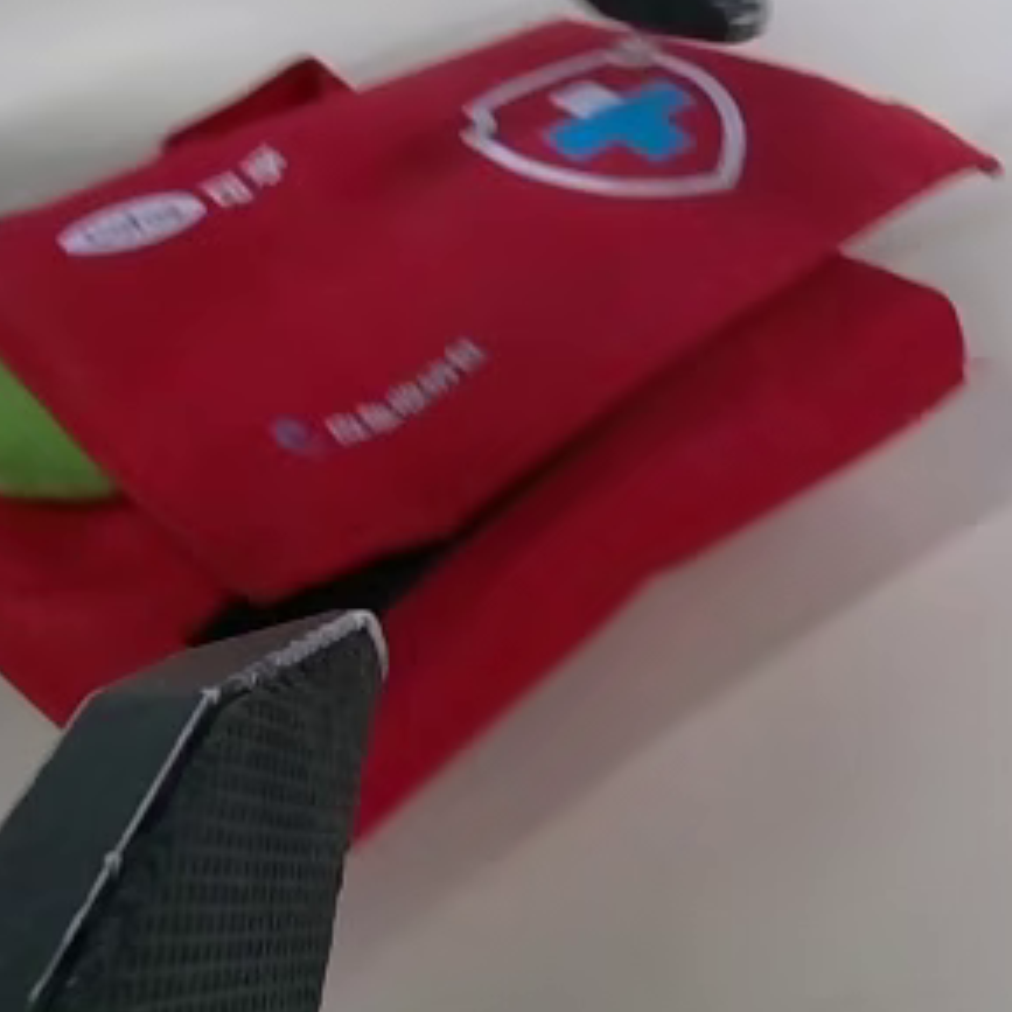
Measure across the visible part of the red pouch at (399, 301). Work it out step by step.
True span ~ 17.6 cm
Opposite edges: (81, 440), (865, 100)
Span in the image = sqrt((865 - 81)**2 + (440 - 100)**2) = 855 px
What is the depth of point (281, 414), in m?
0.241
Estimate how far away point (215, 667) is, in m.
0.083
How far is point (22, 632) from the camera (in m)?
0.241
